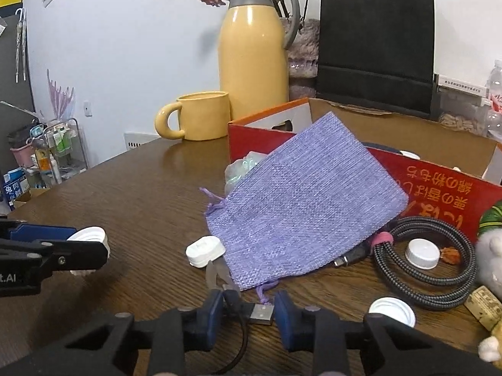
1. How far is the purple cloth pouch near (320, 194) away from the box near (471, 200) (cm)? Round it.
Roughly 13 cm
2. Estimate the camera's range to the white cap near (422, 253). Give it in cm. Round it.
Roughly 19 cm
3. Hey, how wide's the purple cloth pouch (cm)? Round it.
Roughly 9 cm
